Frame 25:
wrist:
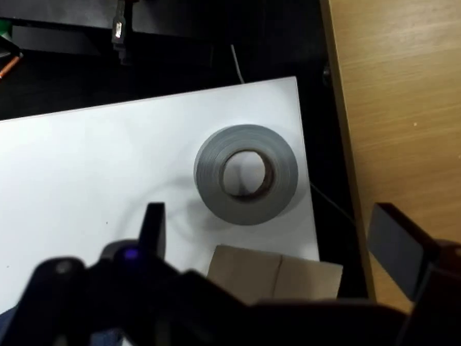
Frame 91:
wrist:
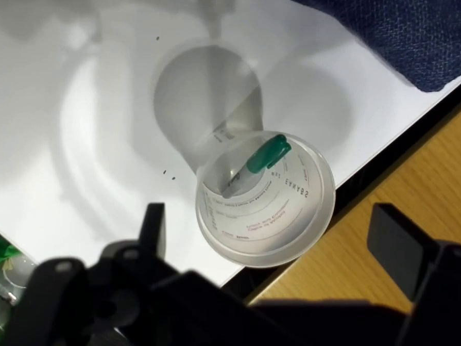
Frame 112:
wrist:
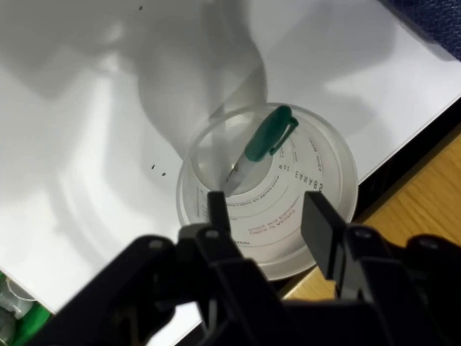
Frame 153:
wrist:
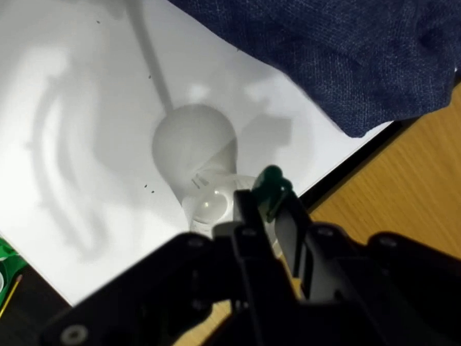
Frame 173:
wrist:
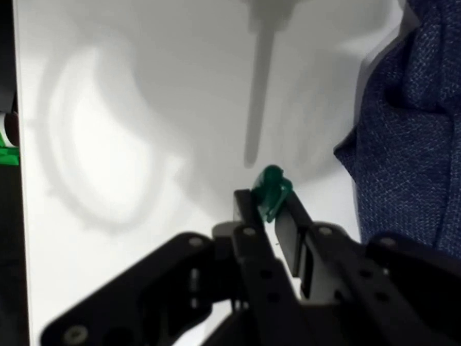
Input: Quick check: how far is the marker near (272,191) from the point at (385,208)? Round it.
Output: 20 cm
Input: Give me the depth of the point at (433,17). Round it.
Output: 27 cm
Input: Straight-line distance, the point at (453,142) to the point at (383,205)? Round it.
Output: 7 cm
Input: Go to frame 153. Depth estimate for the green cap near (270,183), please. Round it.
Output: 17 cm
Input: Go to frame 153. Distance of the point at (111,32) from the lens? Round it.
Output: 37 cm
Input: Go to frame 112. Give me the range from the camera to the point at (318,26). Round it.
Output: 29 cm
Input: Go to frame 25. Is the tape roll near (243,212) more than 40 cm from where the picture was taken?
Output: Yes
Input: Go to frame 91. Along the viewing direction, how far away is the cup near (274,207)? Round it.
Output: 31 cm
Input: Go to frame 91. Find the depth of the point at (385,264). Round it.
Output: 15 cm
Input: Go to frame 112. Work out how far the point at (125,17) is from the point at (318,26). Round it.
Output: 14 cm
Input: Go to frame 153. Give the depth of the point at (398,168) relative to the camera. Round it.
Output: 51 cm
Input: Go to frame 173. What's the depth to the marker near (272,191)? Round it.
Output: 16 cm
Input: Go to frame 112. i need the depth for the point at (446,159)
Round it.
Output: 33 cm
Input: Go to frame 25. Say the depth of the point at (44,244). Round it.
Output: 54 cm
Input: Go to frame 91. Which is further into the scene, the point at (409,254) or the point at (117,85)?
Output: The point at (117,85)
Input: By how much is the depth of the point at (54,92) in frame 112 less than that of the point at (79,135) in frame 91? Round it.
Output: 5 cm
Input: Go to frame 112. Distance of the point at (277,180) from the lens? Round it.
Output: 26 cm
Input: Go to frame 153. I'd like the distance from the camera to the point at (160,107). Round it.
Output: 39 cm
